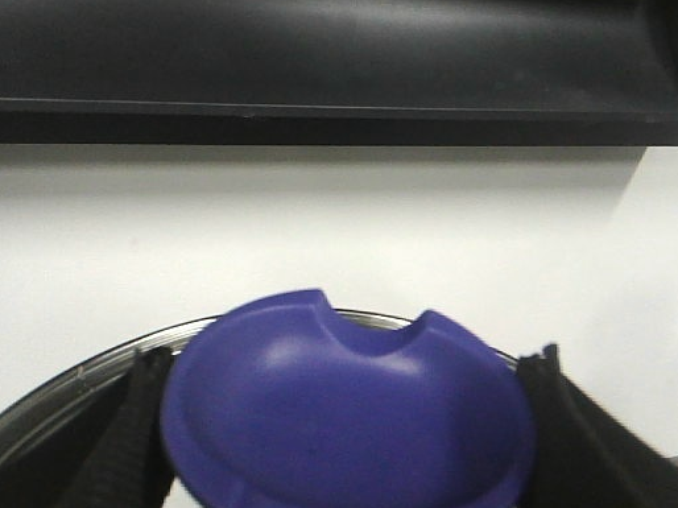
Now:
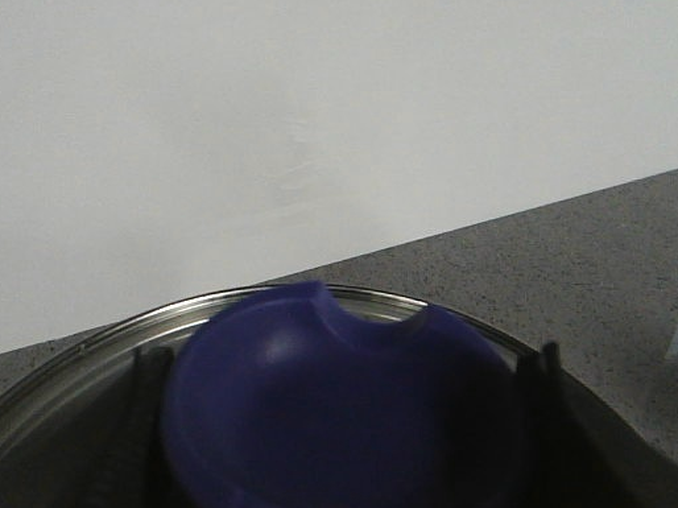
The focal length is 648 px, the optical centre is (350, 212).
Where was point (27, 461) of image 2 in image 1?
on the gripper
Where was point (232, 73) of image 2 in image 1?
hidden
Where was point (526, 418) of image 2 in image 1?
on the gripper
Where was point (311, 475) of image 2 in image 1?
moved
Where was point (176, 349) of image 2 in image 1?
moved
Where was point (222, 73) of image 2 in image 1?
hidden
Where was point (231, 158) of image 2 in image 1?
hidden
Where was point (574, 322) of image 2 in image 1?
out of view
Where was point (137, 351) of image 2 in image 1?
on the gripper
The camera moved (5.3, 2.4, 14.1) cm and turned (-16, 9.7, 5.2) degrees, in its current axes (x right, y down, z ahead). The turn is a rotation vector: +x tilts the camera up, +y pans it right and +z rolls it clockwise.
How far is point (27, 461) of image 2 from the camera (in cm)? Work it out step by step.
Match in image 1: it moves with the camera, so can't triangulate
Depth ≈ 7.7 cm
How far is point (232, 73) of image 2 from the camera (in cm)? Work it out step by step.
Match in image 1: hidden, so can't triangulate
Depth ≈ 35.4 cm
